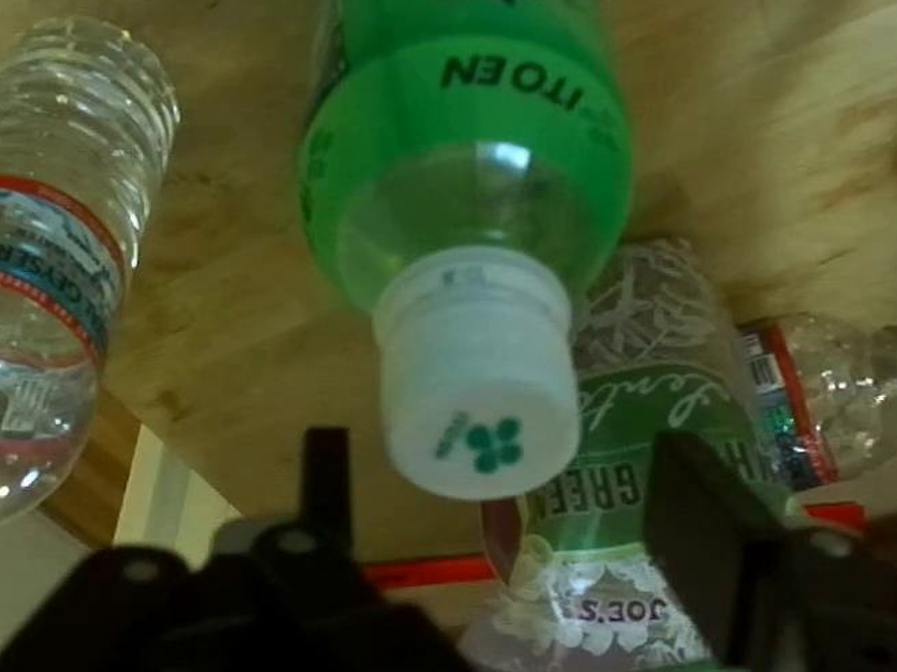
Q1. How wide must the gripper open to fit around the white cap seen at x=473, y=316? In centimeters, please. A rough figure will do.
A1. 3 cm

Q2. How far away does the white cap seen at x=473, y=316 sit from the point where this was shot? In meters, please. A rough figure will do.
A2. 0.15 m

